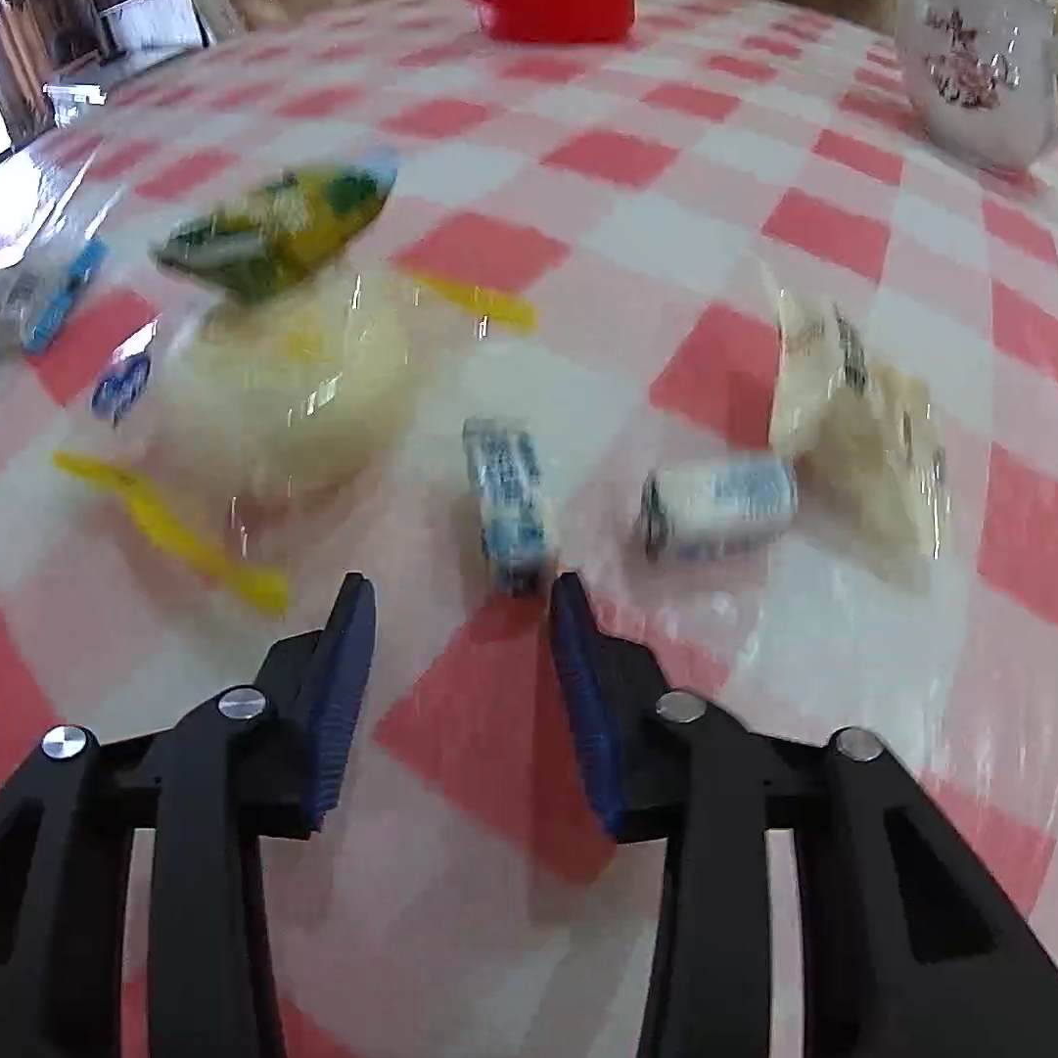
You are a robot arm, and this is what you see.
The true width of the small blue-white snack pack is 1.4 cm.
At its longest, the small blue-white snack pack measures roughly 4.0 cm.
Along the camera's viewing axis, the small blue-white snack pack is 12.5 cm out.
